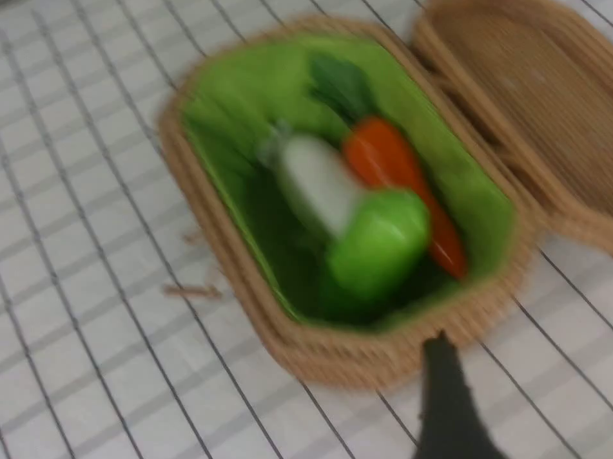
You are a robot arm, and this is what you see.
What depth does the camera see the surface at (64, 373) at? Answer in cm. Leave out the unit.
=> 43.9
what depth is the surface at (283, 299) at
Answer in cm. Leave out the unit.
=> 30.9
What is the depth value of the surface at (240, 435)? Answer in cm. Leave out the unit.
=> 40.6
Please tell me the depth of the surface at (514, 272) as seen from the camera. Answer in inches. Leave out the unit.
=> 12.3
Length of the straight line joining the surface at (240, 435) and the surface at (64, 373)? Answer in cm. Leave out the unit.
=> 14.3
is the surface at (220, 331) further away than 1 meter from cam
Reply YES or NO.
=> NO
